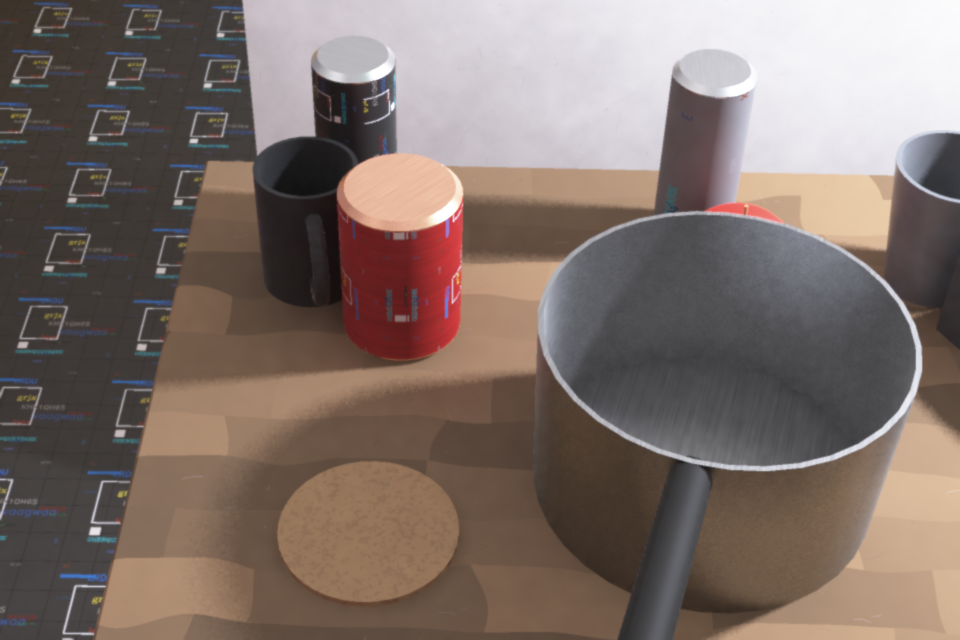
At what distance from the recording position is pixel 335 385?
898 millimetres

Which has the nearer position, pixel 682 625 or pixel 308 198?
pixel 682 625

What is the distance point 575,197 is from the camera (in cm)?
104.4

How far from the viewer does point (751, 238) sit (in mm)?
852

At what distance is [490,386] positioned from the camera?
0.901 meters

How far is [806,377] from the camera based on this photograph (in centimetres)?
88.8

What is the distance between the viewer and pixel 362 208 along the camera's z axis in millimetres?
850

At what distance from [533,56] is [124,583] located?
70.5 centimetres

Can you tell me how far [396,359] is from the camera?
0.910m

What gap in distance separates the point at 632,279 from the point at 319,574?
0.819ft

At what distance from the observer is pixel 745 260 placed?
86.3cm

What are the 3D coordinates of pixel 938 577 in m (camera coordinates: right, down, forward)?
(0.249, 0.140, 0.800)

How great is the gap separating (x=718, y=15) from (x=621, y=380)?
51.8 cm

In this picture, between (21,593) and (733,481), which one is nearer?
(733,481)

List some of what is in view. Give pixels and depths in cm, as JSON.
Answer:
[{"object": "coaster", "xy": [368, 533], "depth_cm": 80.8}, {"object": "pot", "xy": [721, 387], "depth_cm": 89.9}]

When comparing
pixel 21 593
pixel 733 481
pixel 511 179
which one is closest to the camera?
pixel 733 481

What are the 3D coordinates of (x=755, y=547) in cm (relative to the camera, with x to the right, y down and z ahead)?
(13.8, 11.4, 74.1)

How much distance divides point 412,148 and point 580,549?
2.223 ft
